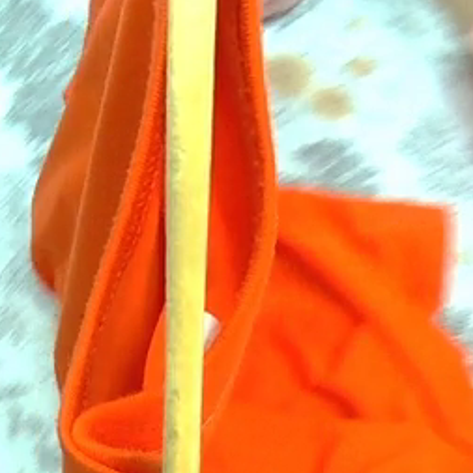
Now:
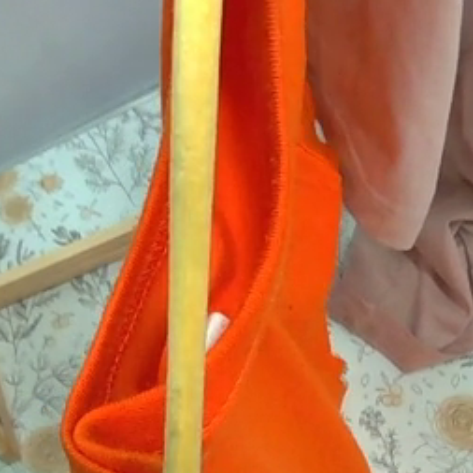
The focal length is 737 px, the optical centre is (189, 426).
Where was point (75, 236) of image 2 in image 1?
out of view
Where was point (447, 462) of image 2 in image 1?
hidden
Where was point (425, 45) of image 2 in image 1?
out of view
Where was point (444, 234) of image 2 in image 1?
out of view
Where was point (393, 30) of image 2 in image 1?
out of view
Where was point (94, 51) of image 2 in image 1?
out of view
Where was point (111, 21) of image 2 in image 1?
out of view
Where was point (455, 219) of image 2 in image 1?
out of view
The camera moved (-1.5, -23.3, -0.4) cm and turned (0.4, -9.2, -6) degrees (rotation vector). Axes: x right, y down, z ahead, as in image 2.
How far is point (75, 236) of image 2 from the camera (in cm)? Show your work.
In image 1: out of view, so can't triangulate
Depth ≈ 61.3 cm
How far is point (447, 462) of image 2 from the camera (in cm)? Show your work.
In image 1: hidden, so can't triangulate
Depth ≈ 50.5 cm
